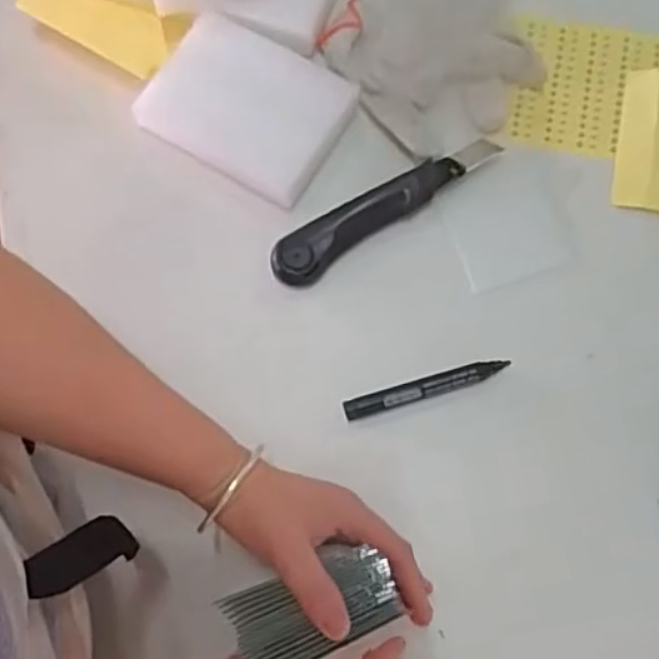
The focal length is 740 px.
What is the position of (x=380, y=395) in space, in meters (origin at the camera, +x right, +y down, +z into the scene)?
(0.035, 0.045, 0.505)

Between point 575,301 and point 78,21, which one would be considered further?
point 78,21

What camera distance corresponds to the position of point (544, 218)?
548 millimetres

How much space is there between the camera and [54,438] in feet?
1.260

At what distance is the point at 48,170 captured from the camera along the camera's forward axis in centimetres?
55.1

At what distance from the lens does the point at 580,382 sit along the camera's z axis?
20.25 inches

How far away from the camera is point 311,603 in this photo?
1.247ft

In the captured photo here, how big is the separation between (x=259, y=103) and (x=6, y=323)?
0.906ft

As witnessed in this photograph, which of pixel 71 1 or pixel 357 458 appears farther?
pixel 71 1

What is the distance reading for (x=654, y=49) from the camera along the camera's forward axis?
23.20 inches

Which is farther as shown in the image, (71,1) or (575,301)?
(71,1)

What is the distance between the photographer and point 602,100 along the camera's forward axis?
1.900 ft

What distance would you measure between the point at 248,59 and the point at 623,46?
29.4 cm

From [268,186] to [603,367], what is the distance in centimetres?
27.2

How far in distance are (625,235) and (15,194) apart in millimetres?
451

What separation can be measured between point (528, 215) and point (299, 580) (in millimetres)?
313

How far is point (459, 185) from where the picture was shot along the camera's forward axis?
0.547 metres

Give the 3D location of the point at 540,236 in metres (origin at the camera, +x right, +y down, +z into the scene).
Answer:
(0.155, -0.068, 0.544)

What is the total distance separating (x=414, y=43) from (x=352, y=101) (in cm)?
7.9

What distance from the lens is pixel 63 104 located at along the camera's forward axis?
56.0cm

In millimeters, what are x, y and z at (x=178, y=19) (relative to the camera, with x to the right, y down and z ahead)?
(-116, -237, 577)
